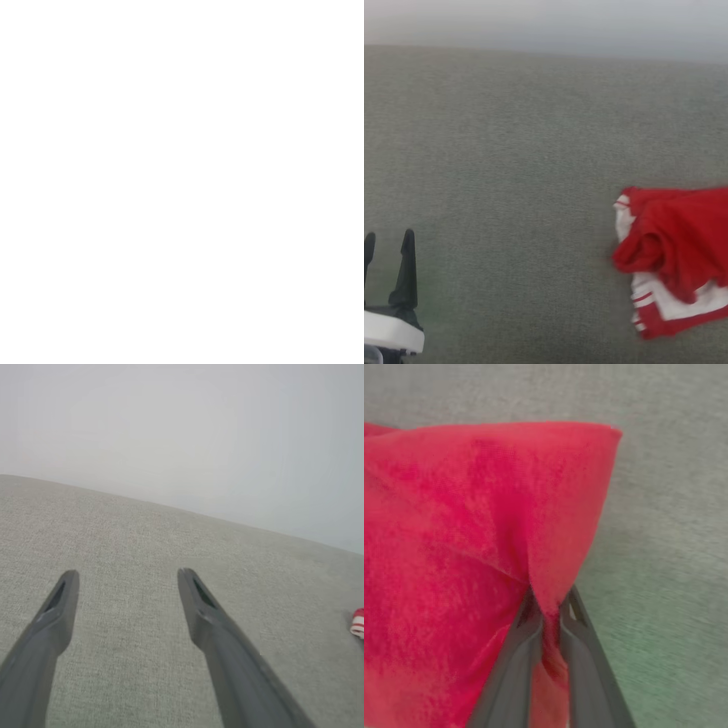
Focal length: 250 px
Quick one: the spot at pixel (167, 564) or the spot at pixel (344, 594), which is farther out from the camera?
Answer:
The spot at pixel (344, 594)
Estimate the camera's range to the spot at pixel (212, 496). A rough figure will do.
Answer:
0.64m
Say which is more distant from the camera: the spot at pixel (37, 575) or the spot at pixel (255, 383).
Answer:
The spot at pixel (255, 383)
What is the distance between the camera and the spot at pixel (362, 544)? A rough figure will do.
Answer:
0.78m
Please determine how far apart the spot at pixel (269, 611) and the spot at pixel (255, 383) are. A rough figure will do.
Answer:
0.45m
